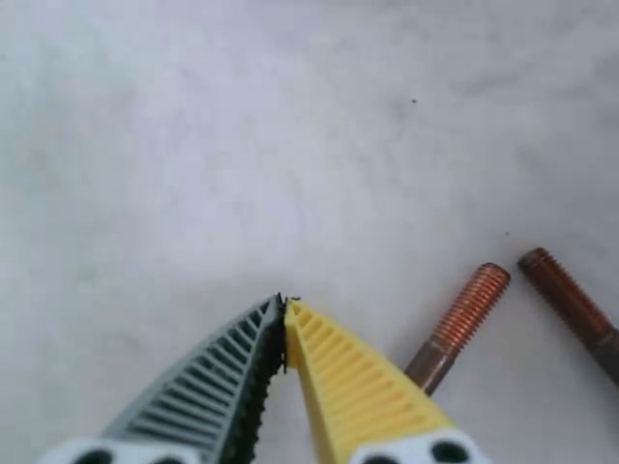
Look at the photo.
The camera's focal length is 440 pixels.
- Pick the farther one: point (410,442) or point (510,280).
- Point (510,280)
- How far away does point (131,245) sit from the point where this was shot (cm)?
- 16.8 cm
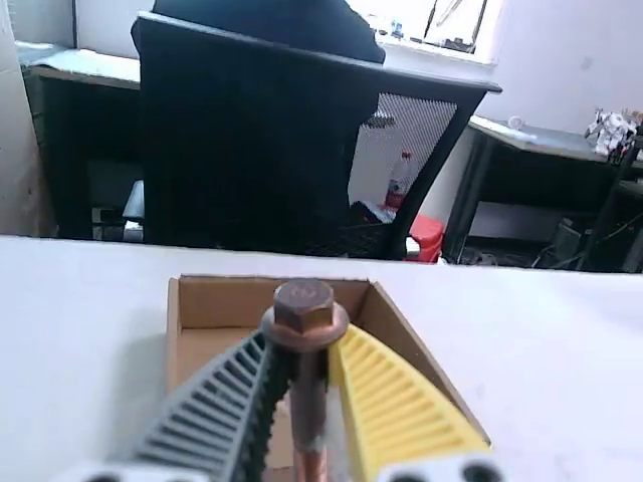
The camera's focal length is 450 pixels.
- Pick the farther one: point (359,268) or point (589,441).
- Point (359,268)
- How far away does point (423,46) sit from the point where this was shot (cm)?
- 217.6 cm
